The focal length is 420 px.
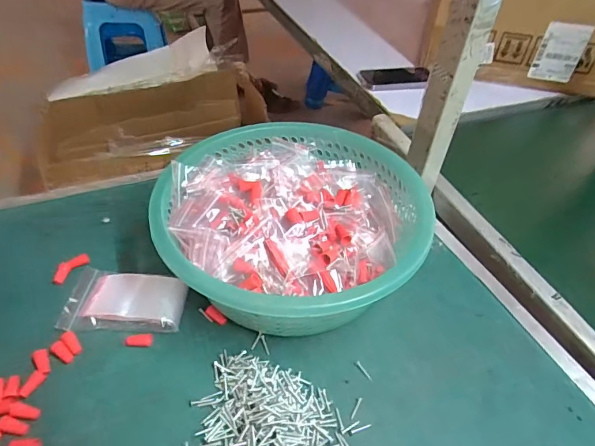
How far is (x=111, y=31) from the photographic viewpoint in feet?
6.09

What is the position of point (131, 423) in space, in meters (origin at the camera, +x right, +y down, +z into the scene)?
(-0.140, 0.170, 0.351)

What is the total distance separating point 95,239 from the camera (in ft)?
1.66

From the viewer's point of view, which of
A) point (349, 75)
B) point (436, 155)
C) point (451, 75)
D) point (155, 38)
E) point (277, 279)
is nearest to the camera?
point (277, 279)

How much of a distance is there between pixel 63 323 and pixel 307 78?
6.684ft

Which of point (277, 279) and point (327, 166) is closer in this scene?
point (277, 279)

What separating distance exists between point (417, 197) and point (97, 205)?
16.08 inches

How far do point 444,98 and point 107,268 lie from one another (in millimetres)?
435

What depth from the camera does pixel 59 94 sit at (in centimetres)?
125.2

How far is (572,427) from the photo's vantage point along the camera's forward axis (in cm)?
36.8

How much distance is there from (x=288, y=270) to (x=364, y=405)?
13.8cm

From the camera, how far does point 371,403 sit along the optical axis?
371 mm

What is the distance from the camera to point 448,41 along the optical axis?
0.46 metres

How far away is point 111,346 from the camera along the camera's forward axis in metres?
0.40

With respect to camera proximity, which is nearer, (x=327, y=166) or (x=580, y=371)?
(x=580, y=371)

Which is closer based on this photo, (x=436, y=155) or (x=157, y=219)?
(x=157, y=219)

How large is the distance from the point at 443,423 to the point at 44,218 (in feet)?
1.64

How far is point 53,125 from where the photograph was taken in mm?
1282

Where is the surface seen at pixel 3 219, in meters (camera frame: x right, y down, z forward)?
(-0.355, -0.004, 0.502)

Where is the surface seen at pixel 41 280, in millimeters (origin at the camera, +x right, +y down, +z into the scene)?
(-274, 61, 445)

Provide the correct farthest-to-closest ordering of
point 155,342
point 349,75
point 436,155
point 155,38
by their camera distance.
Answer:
point 155,38
point 349,75
point 436,155
point 155,342

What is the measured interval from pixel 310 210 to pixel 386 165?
0.407ft

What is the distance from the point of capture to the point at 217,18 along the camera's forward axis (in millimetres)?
1755
